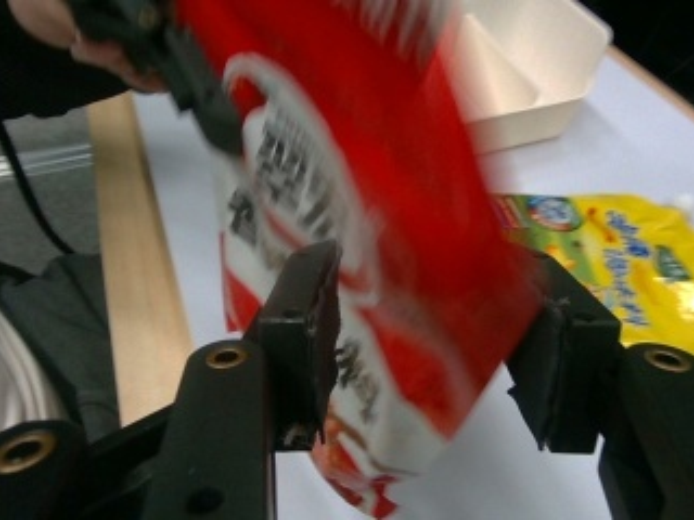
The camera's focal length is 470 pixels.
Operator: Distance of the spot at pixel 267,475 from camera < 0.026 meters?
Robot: no
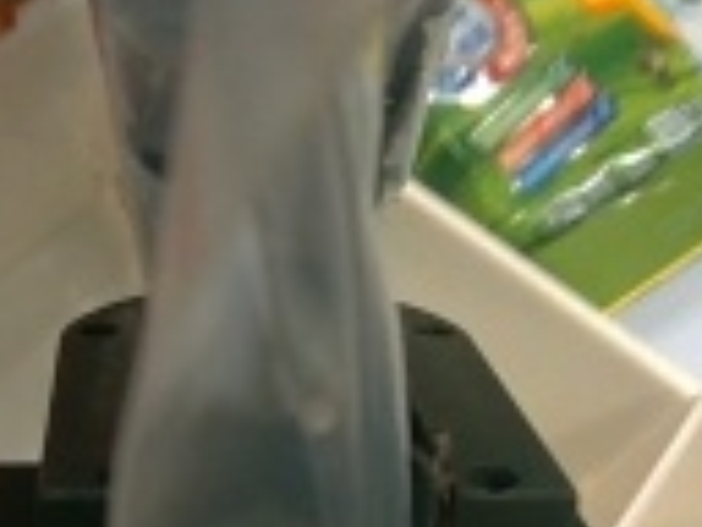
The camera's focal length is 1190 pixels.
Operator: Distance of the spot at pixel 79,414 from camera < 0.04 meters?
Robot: no
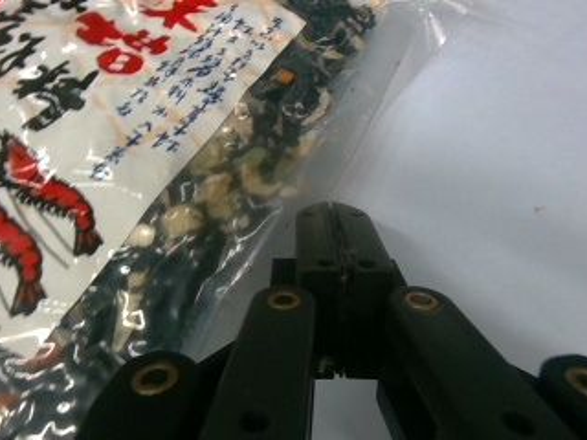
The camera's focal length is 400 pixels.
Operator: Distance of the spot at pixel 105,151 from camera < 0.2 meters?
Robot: yes
